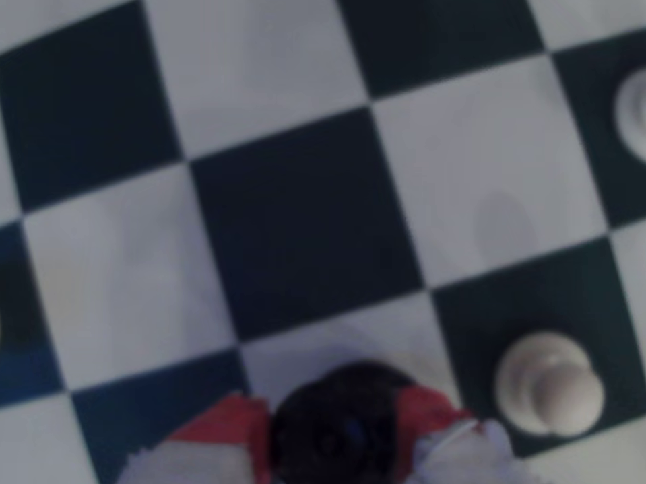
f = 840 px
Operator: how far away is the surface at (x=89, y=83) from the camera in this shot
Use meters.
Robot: 0.163
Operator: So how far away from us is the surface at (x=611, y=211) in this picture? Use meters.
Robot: 0.153
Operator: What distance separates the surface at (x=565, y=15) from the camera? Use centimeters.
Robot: 15.6
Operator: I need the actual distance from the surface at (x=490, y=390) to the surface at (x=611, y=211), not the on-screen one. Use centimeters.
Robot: 4.2
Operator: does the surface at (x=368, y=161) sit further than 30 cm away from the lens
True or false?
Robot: false
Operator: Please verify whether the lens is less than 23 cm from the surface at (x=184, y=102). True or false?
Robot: true
